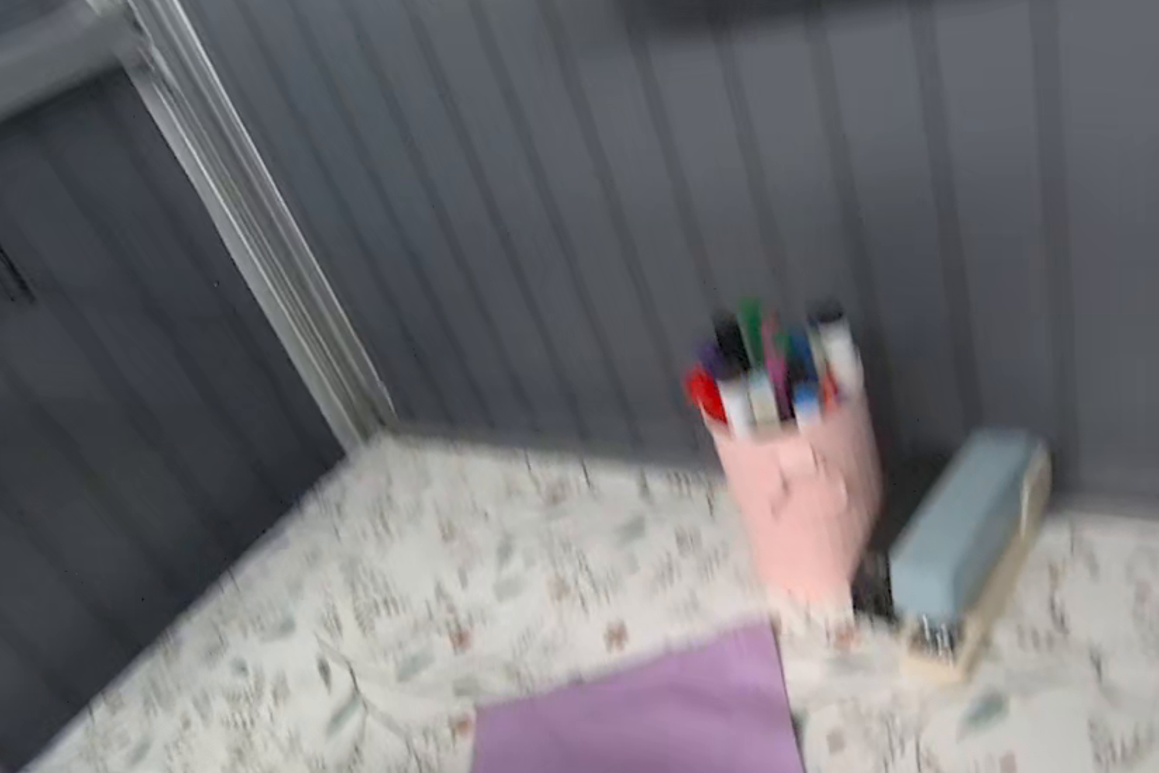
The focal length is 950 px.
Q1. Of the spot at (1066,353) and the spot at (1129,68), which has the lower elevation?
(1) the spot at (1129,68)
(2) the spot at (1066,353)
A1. 2

